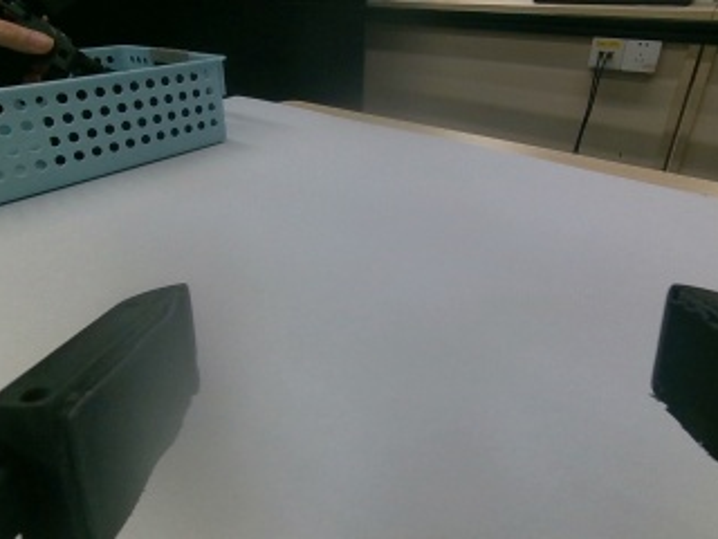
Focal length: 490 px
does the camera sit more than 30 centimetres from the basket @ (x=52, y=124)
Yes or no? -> yes
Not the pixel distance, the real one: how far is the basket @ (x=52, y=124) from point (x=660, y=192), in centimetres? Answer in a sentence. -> The real-world distance between the basket @ (x=52, y=124) and point (x=660, y=192) is approximately 48.4 centimetres.
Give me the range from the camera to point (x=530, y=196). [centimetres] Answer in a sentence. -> Point (x=530, y=196) lies at roughly 37.8 centimetres from the camera.
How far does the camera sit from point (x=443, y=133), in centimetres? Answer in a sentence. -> The distance from the camera to point (x=443, y=133) is 60.5 centimetres.
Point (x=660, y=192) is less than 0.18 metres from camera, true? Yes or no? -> no
